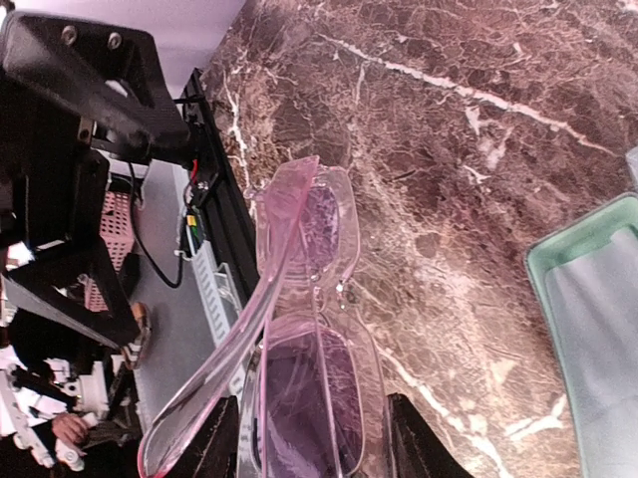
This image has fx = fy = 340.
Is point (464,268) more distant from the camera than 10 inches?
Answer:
Nope.
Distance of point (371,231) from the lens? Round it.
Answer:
9 inches.
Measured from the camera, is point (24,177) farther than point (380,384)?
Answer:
Nope.
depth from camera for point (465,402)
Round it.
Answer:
6 inches.
